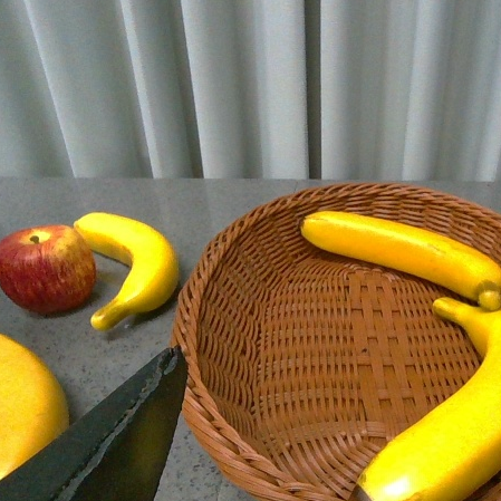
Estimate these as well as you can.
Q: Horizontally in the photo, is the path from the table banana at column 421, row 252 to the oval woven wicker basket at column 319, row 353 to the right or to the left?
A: Left
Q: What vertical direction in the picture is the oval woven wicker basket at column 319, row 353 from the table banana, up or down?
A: Down
